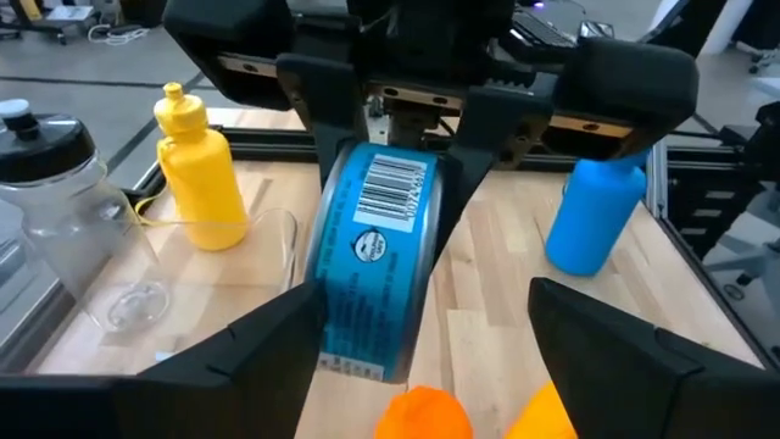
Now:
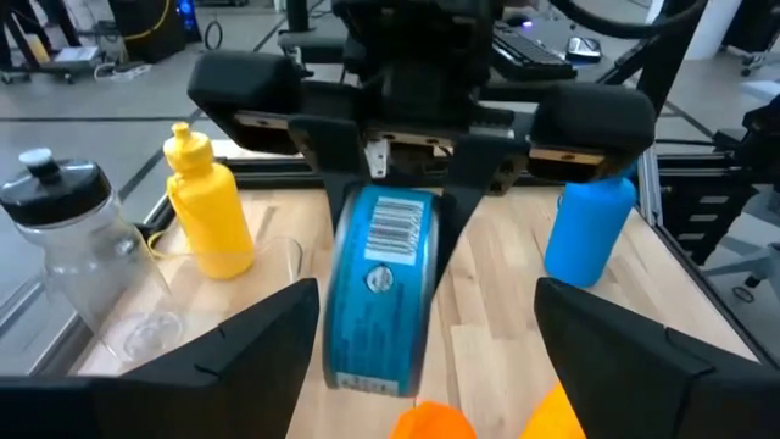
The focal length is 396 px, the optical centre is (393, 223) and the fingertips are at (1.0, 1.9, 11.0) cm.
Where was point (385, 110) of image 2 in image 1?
[389, 56]
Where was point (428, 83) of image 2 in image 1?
[441, 25]
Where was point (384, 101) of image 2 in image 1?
[388, 45]
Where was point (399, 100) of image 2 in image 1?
[405, 43]
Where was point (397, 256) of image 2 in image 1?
[393, 221]
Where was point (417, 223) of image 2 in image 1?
[418, 185]
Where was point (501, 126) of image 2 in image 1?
[520, 86]
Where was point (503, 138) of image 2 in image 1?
[523, 95]
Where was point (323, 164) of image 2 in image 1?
[315, 115]
